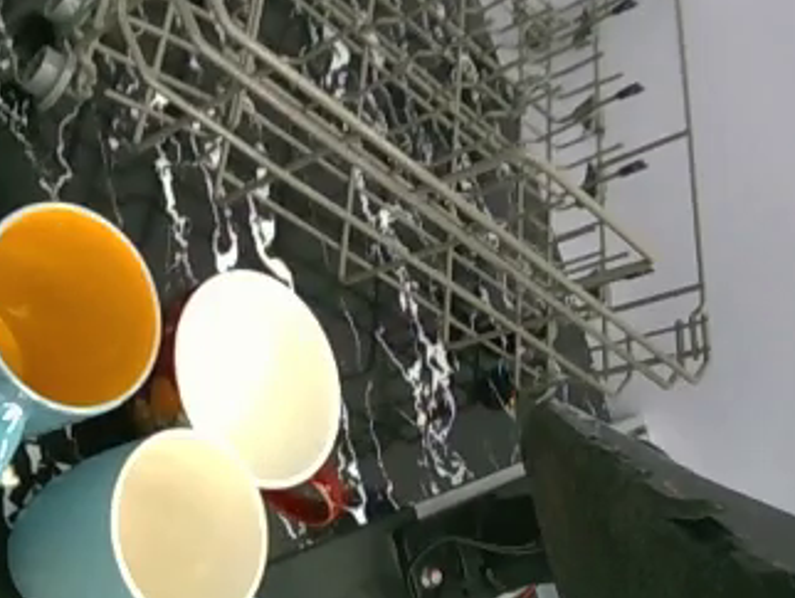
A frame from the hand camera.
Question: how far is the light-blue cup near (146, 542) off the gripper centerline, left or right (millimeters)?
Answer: Estimate: 51 mm to the left.

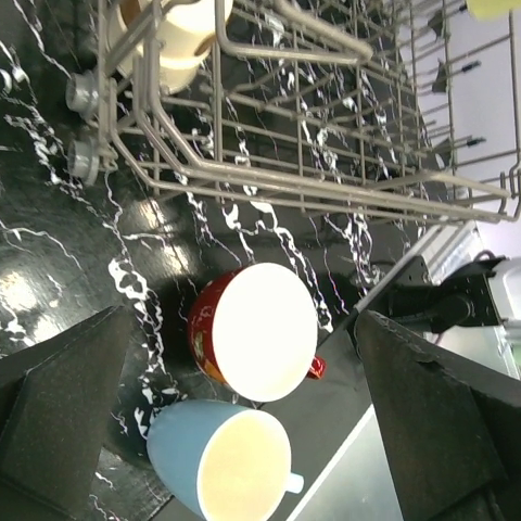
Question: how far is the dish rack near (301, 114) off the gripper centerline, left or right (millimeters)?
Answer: Estimate: 57 mm to the right.

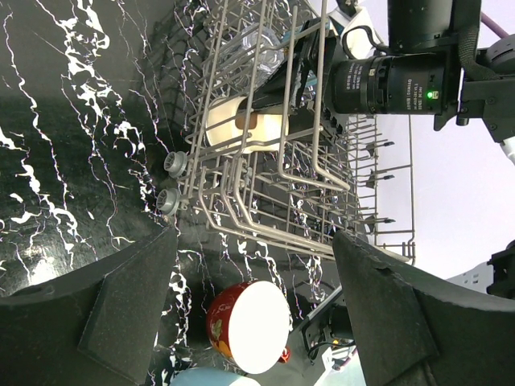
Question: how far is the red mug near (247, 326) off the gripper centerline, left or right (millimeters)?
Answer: Estimate: 12 mm to the left.

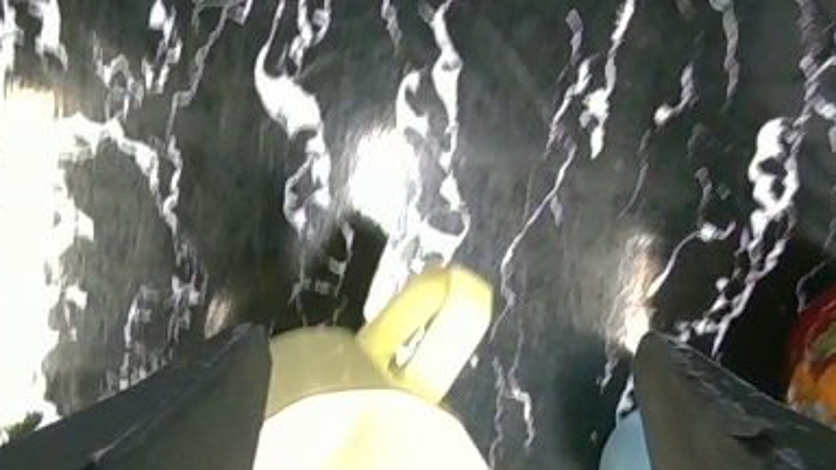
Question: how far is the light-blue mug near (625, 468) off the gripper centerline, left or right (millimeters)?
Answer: Estimate: 69 mm to the right.

